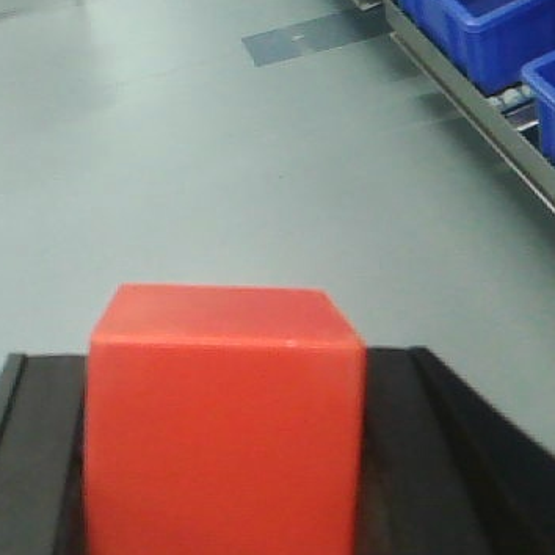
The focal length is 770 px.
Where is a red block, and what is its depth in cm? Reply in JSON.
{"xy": [224, 391], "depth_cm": 9.5}
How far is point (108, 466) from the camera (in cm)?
9.7
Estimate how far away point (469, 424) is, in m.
0.095
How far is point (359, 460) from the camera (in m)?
0.101
